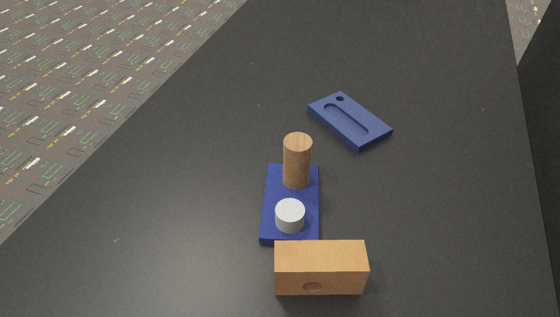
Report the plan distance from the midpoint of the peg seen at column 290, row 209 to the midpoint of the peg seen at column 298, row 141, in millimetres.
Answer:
55
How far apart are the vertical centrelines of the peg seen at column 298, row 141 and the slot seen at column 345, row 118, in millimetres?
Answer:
125
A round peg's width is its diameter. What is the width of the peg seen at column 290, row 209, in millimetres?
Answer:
29
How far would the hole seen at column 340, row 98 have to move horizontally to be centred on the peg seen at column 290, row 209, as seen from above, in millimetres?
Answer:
217
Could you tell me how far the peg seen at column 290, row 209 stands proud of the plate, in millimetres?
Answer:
19
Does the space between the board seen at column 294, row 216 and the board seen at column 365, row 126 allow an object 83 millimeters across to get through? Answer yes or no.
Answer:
No
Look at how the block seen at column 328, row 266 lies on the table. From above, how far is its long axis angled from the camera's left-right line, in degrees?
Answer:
1
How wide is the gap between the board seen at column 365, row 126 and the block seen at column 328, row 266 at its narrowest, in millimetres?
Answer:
150
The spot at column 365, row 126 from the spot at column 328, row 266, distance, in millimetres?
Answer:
225
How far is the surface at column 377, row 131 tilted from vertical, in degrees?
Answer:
90
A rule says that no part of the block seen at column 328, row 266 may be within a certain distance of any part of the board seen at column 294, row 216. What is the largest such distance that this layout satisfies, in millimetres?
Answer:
18
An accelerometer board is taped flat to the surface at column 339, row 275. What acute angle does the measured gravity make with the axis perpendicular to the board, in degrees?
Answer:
90
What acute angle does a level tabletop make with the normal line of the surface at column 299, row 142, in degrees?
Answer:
90
